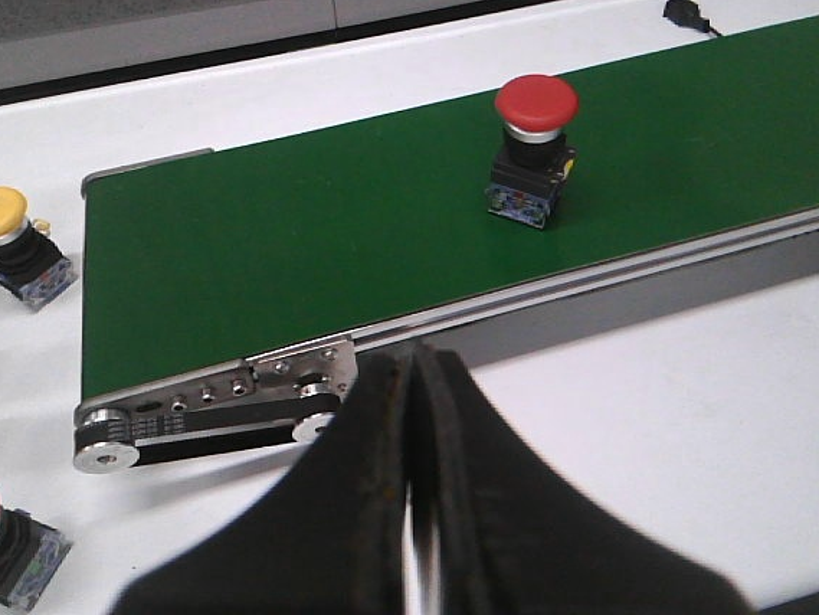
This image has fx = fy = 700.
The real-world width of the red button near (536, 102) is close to 3.7cm.
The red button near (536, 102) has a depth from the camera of 32.2cm.
